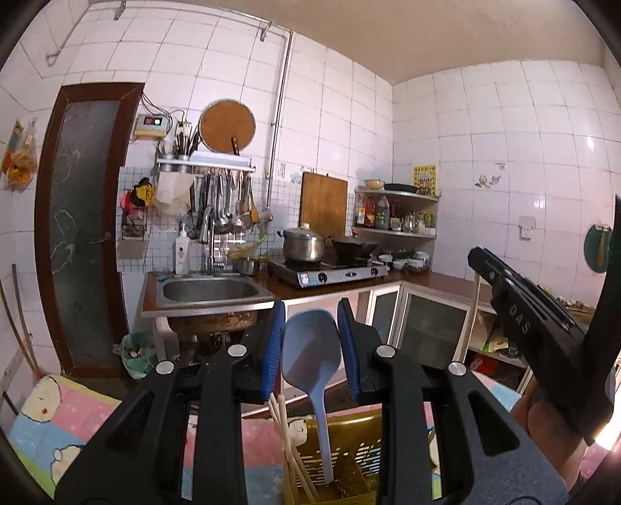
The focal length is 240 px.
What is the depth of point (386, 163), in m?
2.232
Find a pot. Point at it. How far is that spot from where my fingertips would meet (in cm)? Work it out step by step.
Where the fingertips would meet: at (310, 310), depth ≈ 13.1 cm
Pot: at (302, 244), depth ≈ 130.0 cm
Ahead = object depth - fingertip depth = 130.0 - 13.1 = 116.9 cm
Right of the fingertips ≈ -4.0 cm
Down from the fingertips ≈ -5.0 cm
Total distance = sqrt(ahead^2 + right^2 + down^2) = sqrt(116.9^2 + (-4.0)^2 + (-5.0)^2) = 117.1 cm
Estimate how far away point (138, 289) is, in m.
1.133
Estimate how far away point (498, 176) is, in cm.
141.0
